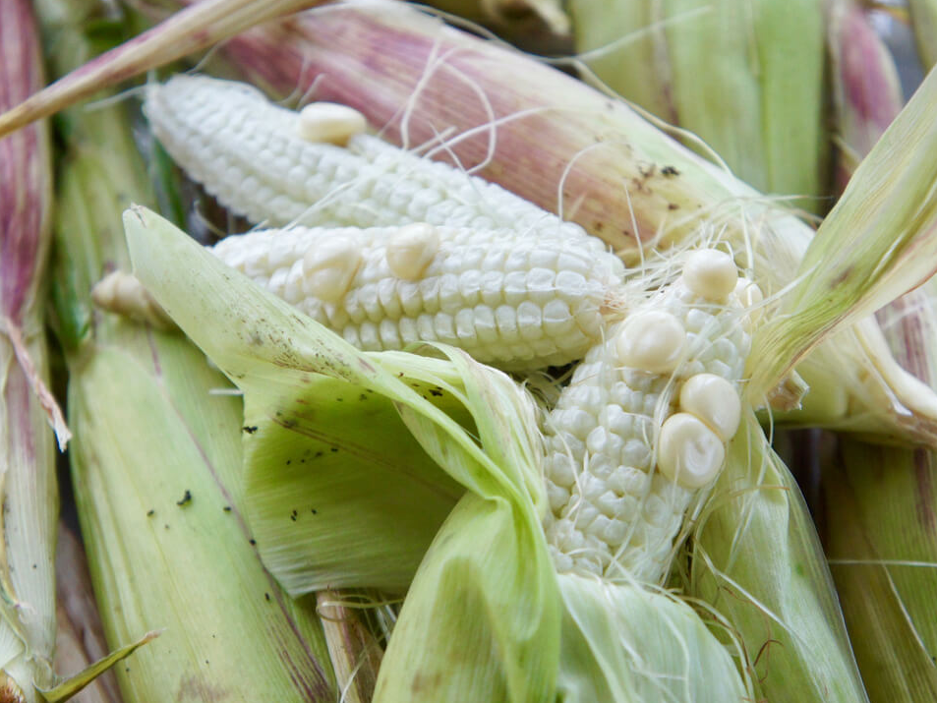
open gripper how much for the white corn kernel at (x=689, y=451)? -> The physical width of the white corn kernel at (x=689, y=451) comes out to 1.6 centimeters.
Please compute the straight-line distance between the white corn kernel at (x=689, y=451) and the corn cob at (x=573, y=169). -> The distance from the white corn kernel at (x=689, y=451) to the corn cob at (x=573, y=169) is 11.5 centimeters.
Quick one: the white corn kernel at (x=689, y=451) or the corn cob at (x=573, y=169), which is farther out from the camera? -> From the camera's viewpoint, the farther of the corn cob at (x=573, y=169) and the white corn kernel at (x=689, y=451) is the corn cob.
